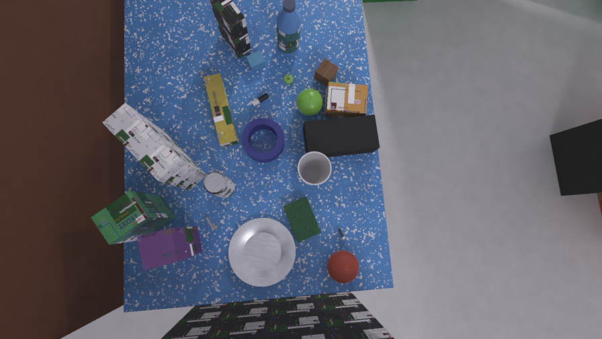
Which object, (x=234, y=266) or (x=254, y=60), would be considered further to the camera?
(x=254, y=60)

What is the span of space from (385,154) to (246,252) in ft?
4.097

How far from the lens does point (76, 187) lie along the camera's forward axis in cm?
77.3

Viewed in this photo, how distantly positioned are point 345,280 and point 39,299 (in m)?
0.633

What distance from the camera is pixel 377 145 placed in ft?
2.789

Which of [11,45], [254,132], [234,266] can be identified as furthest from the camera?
[254,132]

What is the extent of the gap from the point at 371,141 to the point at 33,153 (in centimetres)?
73.5

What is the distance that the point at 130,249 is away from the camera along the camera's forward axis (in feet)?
2.766

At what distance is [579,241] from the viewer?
187.2cm

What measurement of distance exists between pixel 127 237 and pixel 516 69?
2259 mm

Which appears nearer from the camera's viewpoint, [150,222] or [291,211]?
[150,222]

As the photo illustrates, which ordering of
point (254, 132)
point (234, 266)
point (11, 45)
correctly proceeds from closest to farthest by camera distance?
point (11, 45), point (234, 266), point (254, 132)

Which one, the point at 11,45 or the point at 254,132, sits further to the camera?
the point at 254,132

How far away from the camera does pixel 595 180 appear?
5.533 feet

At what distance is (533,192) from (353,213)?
61.75 inches

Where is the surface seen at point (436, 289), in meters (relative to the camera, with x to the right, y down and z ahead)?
(0.735, 0.651, 1.791)

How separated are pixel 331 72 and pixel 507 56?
1691 millimetres

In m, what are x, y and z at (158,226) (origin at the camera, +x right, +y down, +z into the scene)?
(-0.353, 0.141, 0.820)

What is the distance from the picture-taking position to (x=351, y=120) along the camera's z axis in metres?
0.857

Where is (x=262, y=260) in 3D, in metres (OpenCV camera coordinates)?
(-0.100, 0.235, 0.852)

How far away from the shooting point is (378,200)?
0.895 metres

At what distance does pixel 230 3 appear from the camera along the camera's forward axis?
785 mm

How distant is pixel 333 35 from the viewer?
0.961m
